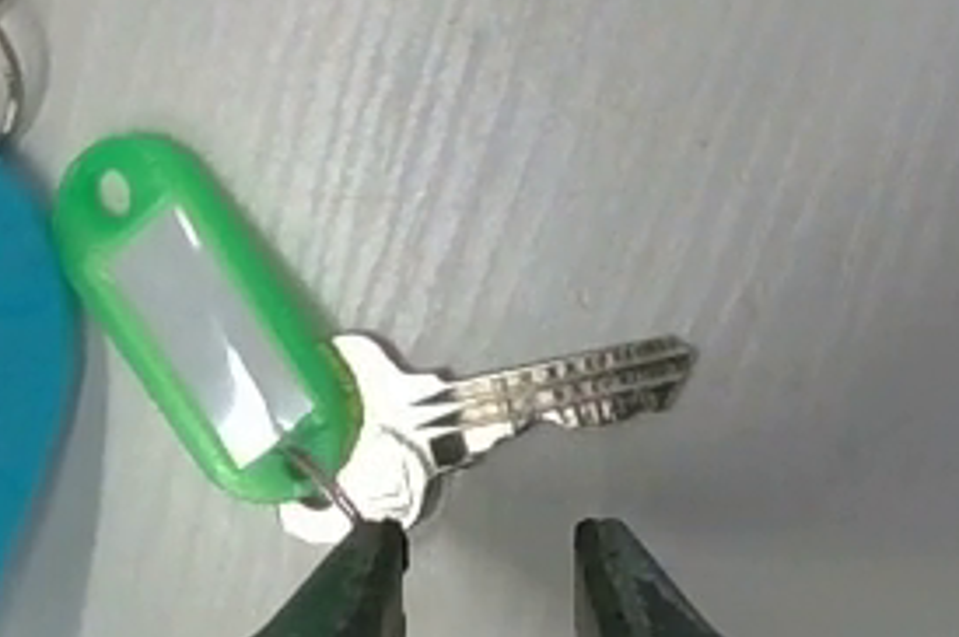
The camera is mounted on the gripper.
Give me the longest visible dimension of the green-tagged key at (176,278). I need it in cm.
Roughly 4.7 cm at its longest.
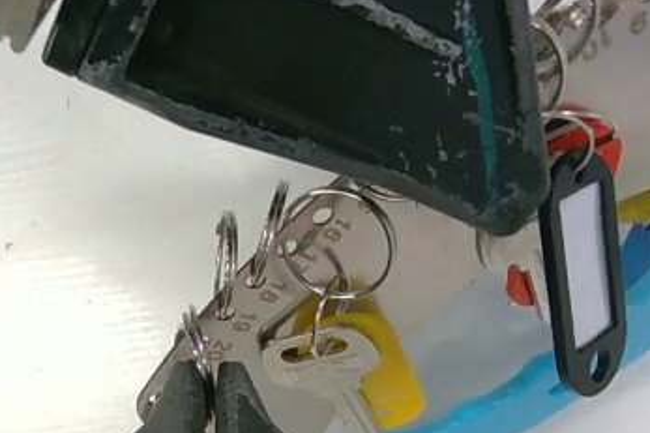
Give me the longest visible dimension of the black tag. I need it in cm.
Roughly 4.7 cm at its longest.
